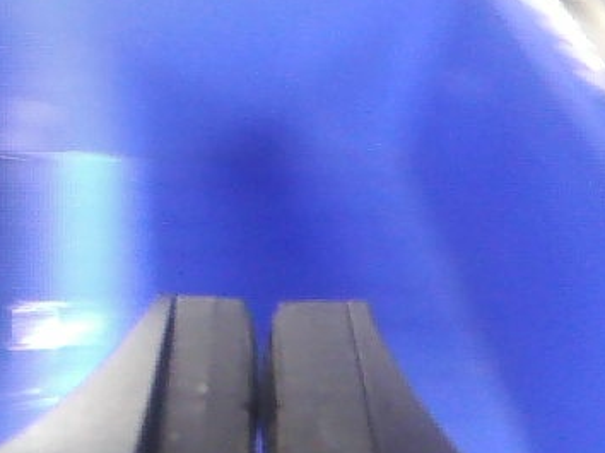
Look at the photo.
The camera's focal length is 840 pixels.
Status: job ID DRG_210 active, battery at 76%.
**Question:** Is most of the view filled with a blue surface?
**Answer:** Yes, mostly blue.

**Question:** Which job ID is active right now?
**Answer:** DRG_210

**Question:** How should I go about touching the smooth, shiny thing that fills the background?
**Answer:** Approach it slowly and press lightly so its smooth surface doesn't get scratched.

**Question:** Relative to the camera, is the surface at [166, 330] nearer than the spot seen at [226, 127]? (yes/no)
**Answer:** yes

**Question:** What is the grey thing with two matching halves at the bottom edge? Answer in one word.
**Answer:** Gripper

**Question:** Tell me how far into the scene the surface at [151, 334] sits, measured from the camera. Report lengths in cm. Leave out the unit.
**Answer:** 11

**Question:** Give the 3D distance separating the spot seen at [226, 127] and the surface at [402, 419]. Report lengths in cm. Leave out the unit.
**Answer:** 50

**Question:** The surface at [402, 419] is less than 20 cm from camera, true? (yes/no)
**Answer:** yes

